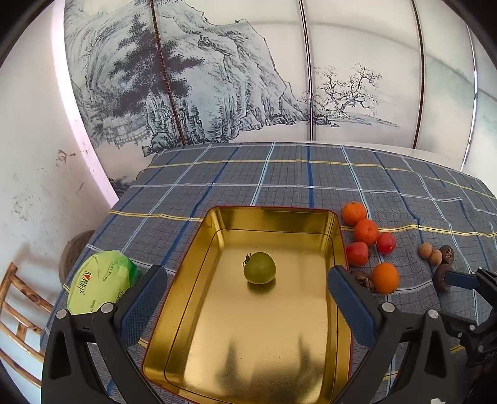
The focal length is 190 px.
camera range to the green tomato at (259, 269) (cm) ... 20.2
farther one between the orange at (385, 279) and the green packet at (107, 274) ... green packet
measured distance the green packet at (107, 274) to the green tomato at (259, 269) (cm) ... 19.5
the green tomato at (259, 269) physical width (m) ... 0.035
